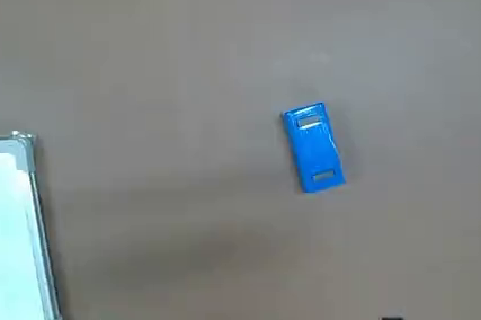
Q1. What gripper opening do I need for the eraser? Tell me briefly.
A1. About 5.7 cm.

Q2. Work out how far the eraser is from the camera's viewpoint. Tell me briefly.
A2. Depth: 55.0 cm.

Q3. Longest side of the eraser — how long? Answer in a sentence.
A3. I'd say 10.8 cm.

